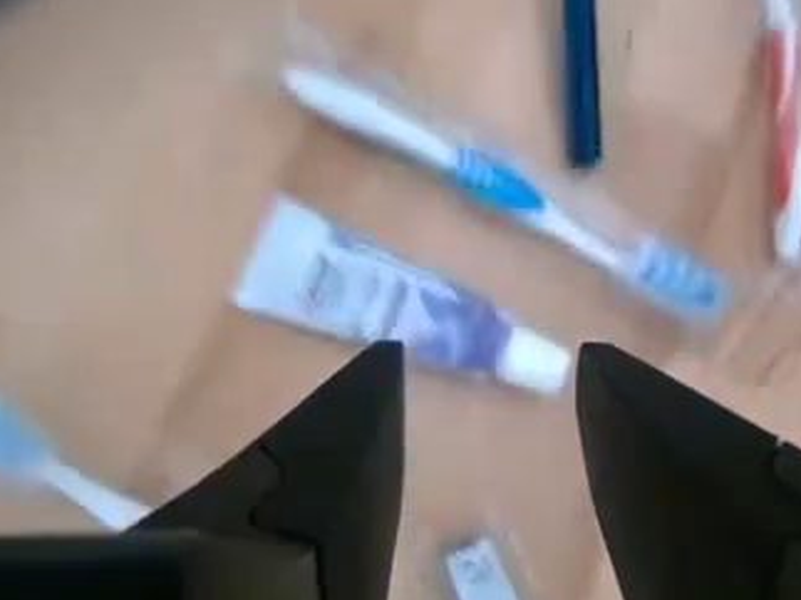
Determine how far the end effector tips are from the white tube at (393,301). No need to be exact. I'd put it at 14 cm.
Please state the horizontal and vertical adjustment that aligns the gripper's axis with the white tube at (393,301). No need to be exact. You'd move 2 cm to the left and 4 cm down.
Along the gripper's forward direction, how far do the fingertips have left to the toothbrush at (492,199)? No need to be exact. Looks like 15 cm.
